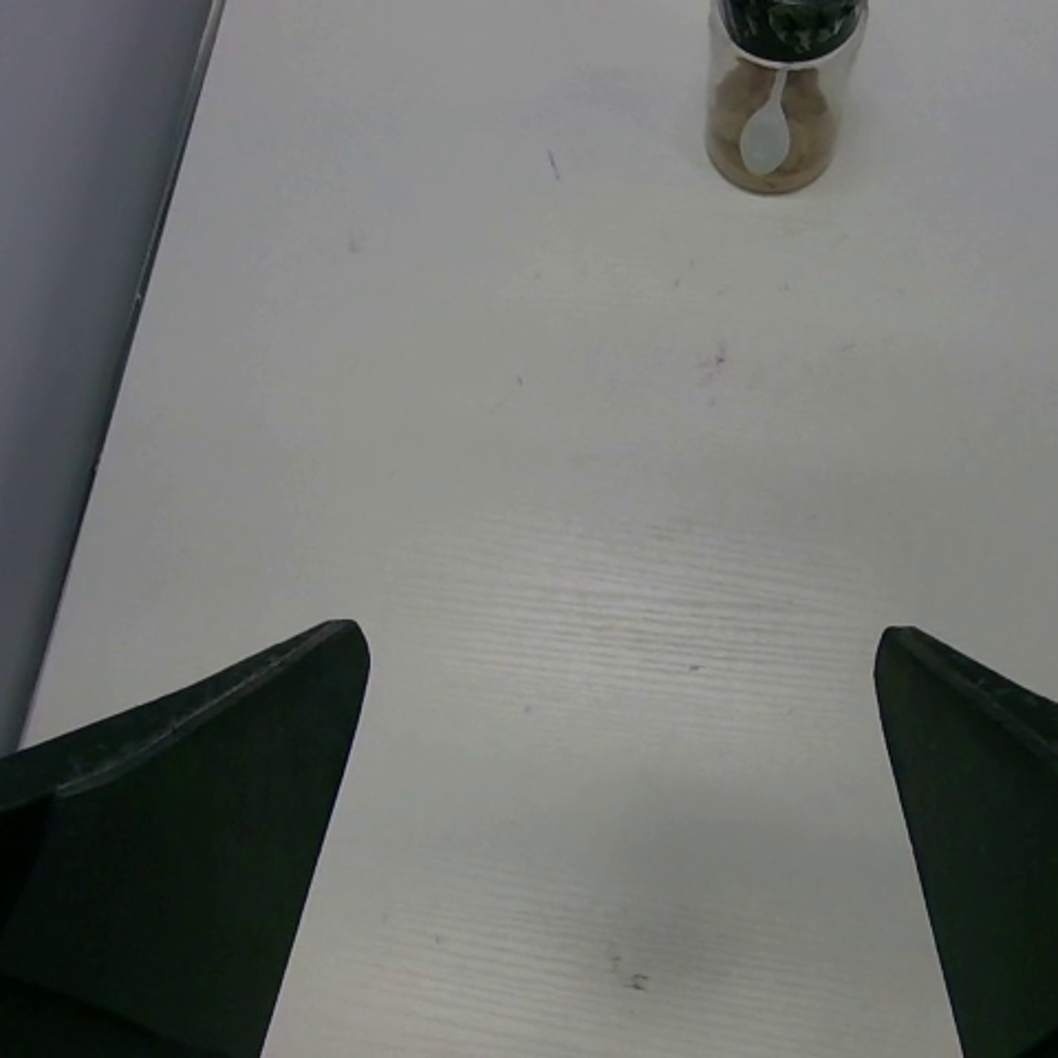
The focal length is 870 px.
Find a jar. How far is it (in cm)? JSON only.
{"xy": [781, 54], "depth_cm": 33.8}
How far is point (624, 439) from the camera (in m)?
0.398
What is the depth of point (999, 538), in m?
0.382
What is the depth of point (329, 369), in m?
0.412
